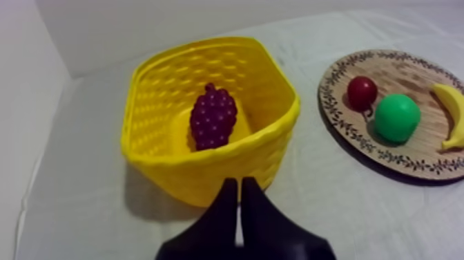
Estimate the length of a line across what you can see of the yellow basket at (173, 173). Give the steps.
Physical span: about 18.5 cm
Edge pixels: (121, 149), (296, 93)
Span in the image = sqrt((296 - 121)^2 + (149 - 93)^2) = 184 px
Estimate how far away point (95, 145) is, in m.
0.433
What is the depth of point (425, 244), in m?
0.227
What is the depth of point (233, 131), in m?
0.402
